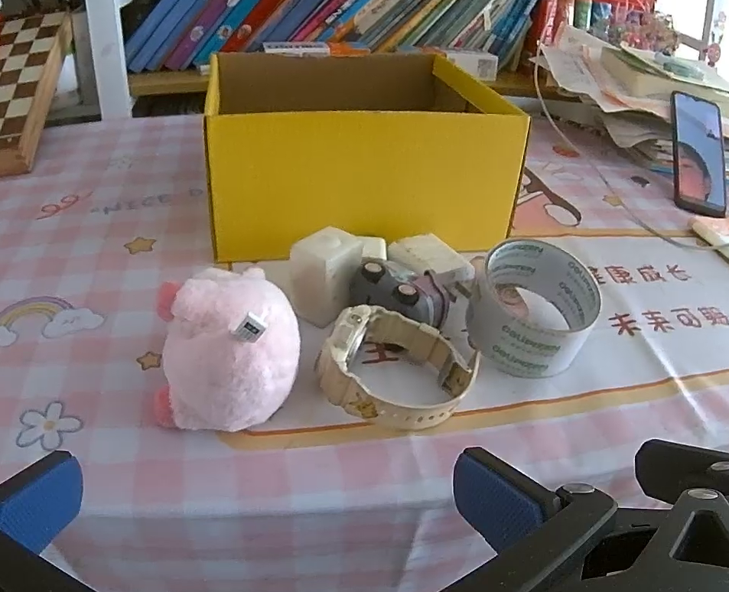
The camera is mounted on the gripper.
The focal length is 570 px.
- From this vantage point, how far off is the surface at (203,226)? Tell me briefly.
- The distance between the lens and the surface at (203,226) is 0.466 m.
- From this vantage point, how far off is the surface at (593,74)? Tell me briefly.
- The distance between the lens and the surface at (593,74) is 0.704 m.
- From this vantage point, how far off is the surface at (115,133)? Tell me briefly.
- The distance between the lens and the surface at (115,133) is 0.637 m.
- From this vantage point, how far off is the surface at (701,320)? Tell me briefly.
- The distance between the lens and the surface at (701,320) is 0.418 m.
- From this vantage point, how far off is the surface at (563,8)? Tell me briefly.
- The distance between the lens and the surface at (563,8) is 0.829 m.
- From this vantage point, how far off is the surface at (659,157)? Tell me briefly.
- The distance between the lens and the surface at (659,157) is 0.670 m.
